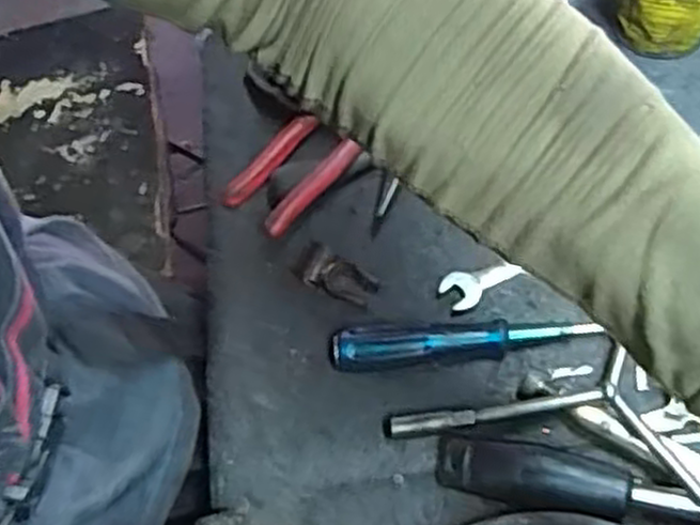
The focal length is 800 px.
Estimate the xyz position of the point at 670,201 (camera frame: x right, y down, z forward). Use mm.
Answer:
(88, -17, 208)

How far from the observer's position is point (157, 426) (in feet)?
1.724

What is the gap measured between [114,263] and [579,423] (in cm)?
33.2

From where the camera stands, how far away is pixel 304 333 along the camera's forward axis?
21.05 inches

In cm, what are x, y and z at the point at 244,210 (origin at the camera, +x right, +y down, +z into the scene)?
(-7.0, -3.8, 57.6)

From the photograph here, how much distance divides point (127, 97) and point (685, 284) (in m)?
0.918

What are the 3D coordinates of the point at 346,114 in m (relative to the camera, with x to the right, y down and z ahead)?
(0.000, -0.049, 0.264)

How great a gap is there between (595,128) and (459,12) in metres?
0.053

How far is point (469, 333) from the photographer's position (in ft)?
1.613

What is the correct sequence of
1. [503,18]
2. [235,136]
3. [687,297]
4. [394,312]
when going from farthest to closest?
[235,136] → [394,312] → [503,18] → [687,297]

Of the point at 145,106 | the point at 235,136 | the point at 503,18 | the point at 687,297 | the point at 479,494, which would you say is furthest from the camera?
the point at 145,106

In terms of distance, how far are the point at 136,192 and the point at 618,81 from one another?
821mm

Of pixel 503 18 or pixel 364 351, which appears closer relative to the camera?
pixel 503 18

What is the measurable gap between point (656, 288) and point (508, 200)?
0.051 meters

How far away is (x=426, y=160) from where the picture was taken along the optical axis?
24.5cm

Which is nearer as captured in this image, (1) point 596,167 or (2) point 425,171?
(1) point 596,167

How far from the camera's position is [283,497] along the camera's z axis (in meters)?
0.504

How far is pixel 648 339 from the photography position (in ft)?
0.716

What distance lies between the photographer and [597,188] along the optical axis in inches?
8.50

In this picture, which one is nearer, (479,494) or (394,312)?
(479,494)

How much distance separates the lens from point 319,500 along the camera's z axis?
0.500 metres

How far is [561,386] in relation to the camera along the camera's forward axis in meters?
0.486

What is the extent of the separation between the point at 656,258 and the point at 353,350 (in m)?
0.305
